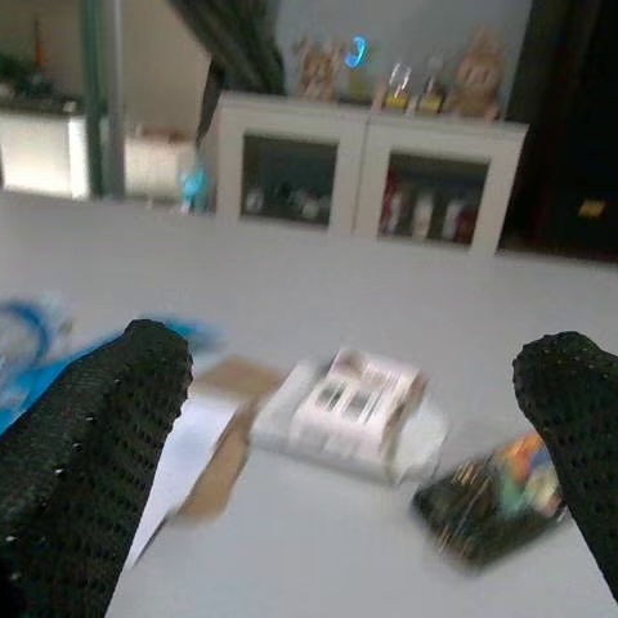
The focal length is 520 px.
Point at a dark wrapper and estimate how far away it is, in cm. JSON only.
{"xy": [493, 496], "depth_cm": 26.8}
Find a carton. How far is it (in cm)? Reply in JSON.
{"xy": [352, 401], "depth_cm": 33.4}
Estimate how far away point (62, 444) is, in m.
0.06
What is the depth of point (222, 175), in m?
1.16
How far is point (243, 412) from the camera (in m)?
0.34
